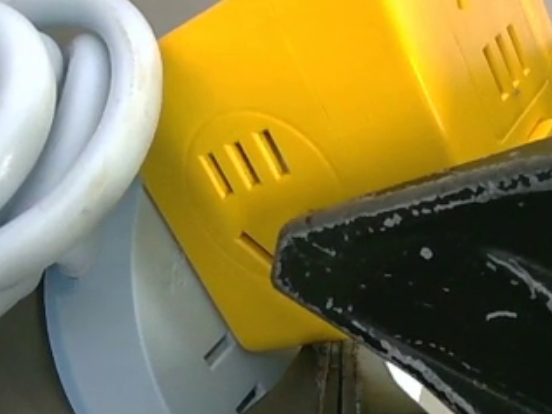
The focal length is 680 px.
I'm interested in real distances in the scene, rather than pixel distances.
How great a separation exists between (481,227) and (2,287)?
63 mm

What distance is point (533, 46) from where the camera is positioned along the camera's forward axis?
119 millimetres

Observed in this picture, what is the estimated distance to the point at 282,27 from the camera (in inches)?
3.77

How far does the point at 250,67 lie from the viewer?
10.2cm

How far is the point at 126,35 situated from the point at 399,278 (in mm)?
51

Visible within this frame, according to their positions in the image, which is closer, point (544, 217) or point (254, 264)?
point (544, 217)

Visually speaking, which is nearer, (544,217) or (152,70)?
(544,217)

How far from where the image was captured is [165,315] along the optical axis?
125 mm

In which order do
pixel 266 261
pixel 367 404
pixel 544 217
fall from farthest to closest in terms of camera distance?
1. pixel 266 261
2. pixel 367 404
3. pixel 544 217

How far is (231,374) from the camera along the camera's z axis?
0.133 meters

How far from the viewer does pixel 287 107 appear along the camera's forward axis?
10.1 centimetres

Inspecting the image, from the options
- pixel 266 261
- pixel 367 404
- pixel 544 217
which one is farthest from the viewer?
pixel 266 261

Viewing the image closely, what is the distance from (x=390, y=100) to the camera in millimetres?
91

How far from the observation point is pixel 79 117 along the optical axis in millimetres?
94

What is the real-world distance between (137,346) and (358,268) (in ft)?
0.158

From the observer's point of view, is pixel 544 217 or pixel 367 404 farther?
pixel 367 404

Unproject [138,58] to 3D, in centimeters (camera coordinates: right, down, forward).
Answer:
(-1.9, -2.0, 9.8)

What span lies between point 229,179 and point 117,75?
0.088 feet

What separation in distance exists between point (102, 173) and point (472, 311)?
0.051 m

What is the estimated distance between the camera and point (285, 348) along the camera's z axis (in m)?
0.131

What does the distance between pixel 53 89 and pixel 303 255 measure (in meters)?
0.040

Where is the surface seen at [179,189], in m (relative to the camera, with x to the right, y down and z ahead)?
(-0.017, -0.003, 0.123)

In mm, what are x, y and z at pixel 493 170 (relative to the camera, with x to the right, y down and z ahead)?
(25, -4, 78)
